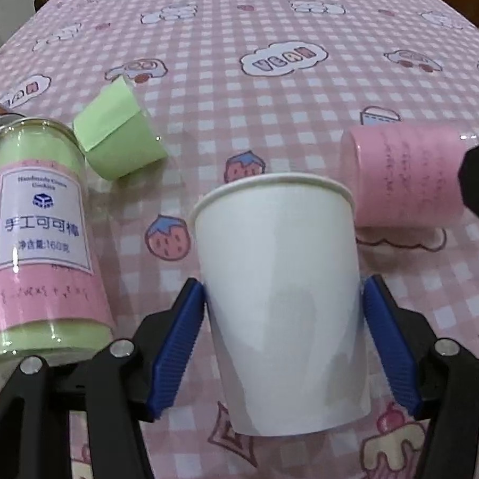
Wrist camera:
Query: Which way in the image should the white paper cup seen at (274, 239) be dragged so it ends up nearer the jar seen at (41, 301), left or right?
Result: left
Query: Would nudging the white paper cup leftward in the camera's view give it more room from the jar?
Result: no
